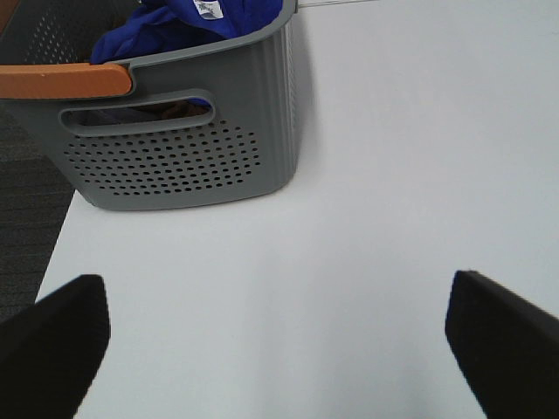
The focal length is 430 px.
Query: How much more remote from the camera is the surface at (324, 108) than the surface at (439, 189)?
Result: 0.090m
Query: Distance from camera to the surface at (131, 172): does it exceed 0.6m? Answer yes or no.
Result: no
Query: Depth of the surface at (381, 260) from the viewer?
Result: 0.394m
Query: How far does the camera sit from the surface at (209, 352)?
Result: 0.358m
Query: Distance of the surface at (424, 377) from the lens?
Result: 0.330m
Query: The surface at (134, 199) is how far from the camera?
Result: 0.431m
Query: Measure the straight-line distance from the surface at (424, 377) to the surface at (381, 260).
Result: 0.102m
